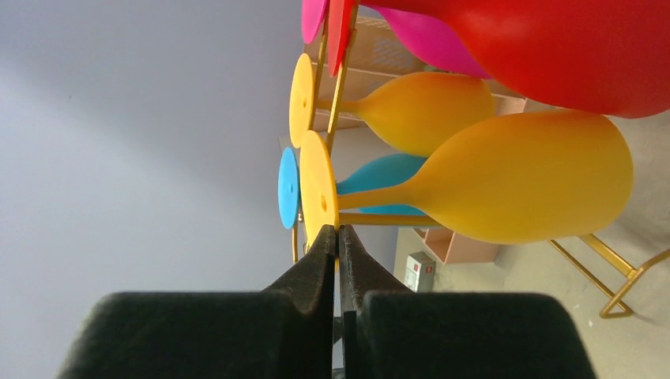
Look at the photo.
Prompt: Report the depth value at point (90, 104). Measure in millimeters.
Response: I'd say 655 millimeters.

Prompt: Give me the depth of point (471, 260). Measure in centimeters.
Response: About 51.0 centimeters.

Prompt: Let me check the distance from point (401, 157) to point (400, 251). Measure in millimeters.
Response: ~510 millimeters

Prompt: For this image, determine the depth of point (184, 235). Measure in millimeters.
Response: It's about 738 millimeters away.

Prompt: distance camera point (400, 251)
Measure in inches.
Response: Somewhere near 32.1 inches.

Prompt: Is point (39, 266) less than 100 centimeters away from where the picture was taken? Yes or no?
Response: yes

